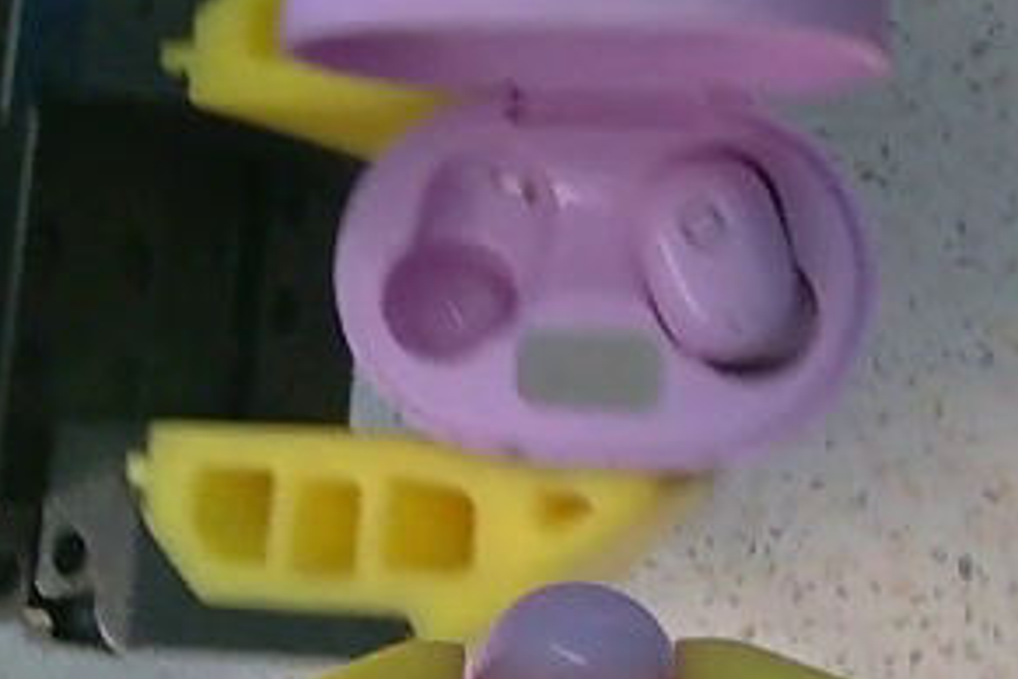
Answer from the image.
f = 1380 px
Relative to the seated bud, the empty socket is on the left in the image.
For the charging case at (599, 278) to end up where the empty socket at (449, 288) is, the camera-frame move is 17 mm left, 2 mm down and 8 mm forward.
